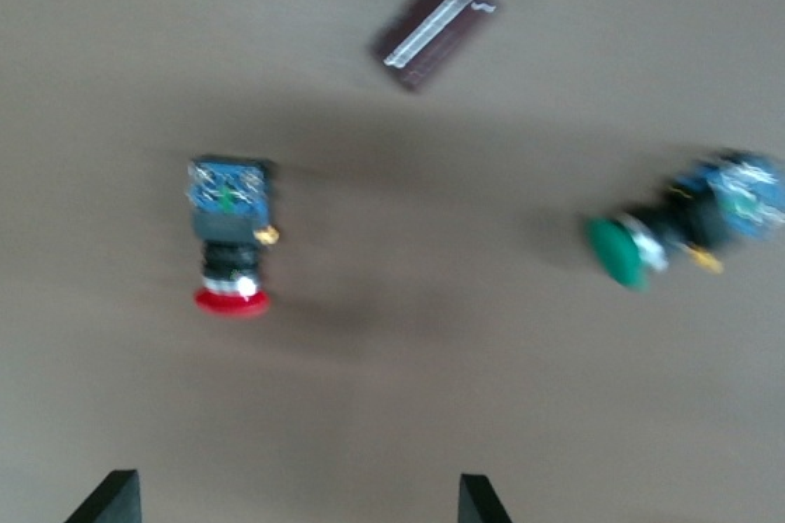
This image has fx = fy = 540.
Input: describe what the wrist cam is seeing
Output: A blurry view of two push-button switches, one with a red cap and one with a green cap, plus a dark brown bar-shaped object with a pale stripe at the top, on a plain greyish surface with two dark gripper tips at the bottom edge.
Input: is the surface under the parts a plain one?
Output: Yes, plain greyish-beige.
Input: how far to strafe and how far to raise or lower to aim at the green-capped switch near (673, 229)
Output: Right 17.0 cm, then up 7.7 cm.
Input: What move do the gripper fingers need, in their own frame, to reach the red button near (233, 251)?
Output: Left 4.2 cm, then up 6.5 cm, then forward 11.9 cm.
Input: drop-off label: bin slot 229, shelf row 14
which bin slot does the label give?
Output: The label gives bin slot 229.
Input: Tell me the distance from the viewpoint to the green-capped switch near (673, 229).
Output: 25.5 cm.
